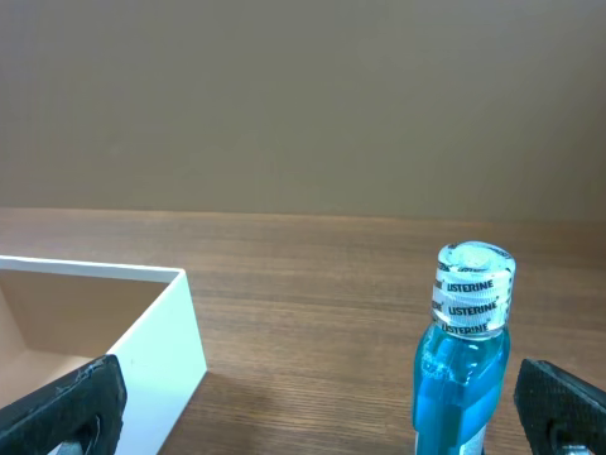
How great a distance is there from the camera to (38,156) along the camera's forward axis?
2.296 ft

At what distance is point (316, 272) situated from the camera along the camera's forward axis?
493 millimetres

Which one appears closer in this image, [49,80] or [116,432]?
[116,432]

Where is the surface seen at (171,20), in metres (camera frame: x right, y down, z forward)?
(-0.174, -0.275, 0.555)

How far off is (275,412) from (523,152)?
457 mm

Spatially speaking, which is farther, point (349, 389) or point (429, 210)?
point (429, 210)

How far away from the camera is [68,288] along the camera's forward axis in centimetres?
34.7

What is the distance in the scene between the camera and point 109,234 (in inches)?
24.86

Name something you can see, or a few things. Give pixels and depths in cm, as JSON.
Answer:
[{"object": "mouthwash bottle", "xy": [451, 378], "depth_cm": 16.1}]

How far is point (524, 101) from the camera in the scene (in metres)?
0.505

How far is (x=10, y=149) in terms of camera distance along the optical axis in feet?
2.317

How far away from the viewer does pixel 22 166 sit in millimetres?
716

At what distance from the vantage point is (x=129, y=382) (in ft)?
0.845

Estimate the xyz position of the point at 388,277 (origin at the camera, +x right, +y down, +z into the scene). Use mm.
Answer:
(100, 58, 472)

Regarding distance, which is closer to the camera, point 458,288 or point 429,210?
point 458,288

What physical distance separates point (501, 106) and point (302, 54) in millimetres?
270

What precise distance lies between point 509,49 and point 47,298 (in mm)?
559

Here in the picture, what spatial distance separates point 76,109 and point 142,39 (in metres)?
0.163
